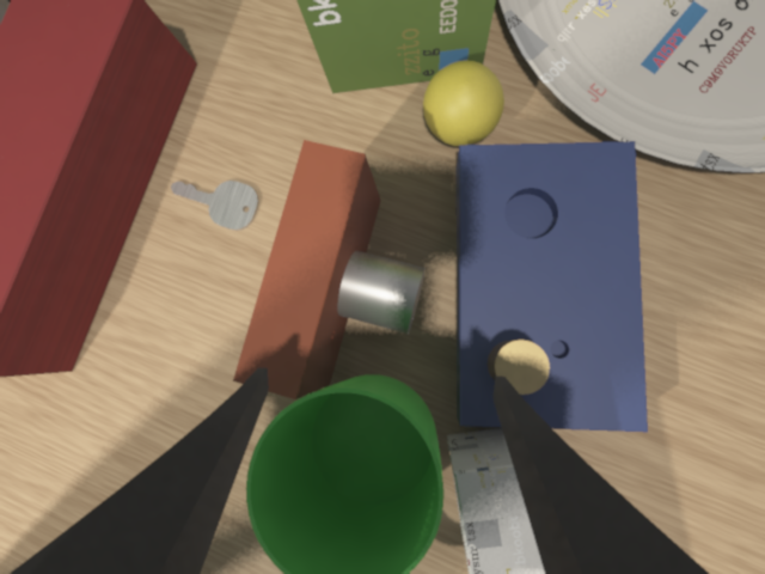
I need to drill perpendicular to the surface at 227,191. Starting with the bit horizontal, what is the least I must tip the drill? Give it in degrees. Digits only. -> 90
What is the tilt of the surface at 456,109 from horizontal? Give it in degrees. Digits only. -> 35
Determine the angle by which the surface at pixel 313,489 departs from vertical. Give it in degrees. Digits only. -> 1
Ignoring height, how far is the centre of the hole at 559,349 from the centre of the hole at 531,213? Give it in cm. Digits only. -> 7
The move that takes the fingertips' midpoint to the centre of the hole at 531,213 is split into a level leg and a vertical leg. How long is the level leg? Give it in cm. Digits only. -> 10
